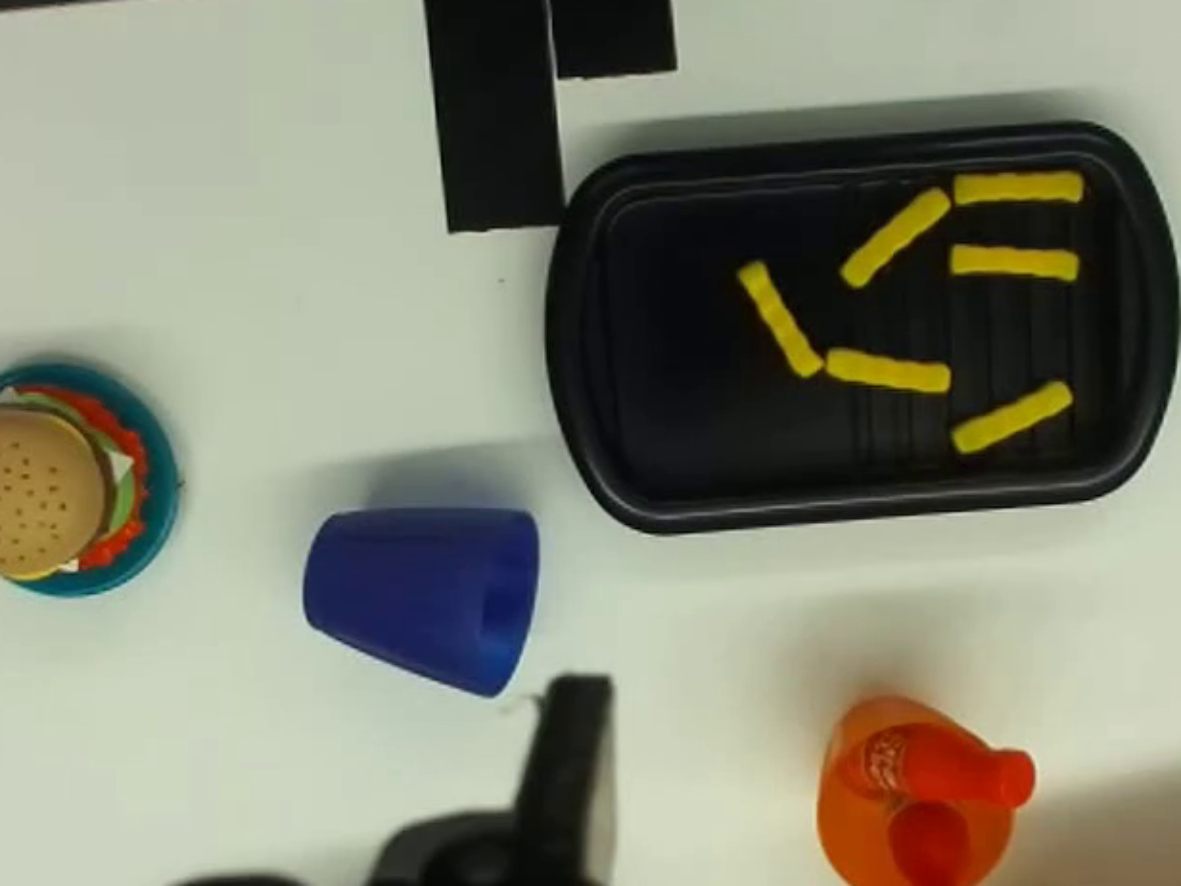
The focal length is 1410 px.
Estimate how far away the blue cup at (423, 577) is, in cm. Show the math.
Real span ≈ 9.5 cm
Edge pixels: (313, 541), (531, 613)
Span in pixels = √((531 - 313)² + (613 - 541)²) = 230 px
Depth = focal length · real span / span in pixels = 1410 · 9.5 / 230 = 58.2 cm
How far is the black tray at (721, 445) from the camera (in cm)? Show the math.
Real span ≈ 25.8 cm
Edge pixels: (546, 352), (1175, 304)
Span in pixels = √((1175 - 546)² + (352 - 304)²) = 631 px
Depth = focal length · real span / span in pixels = 1410 · 25.8 / 631 = 57.7 cm
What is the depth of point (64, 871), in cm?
63.5
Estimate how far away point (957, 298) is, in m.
0.589
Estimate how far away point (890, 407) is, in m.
0.596
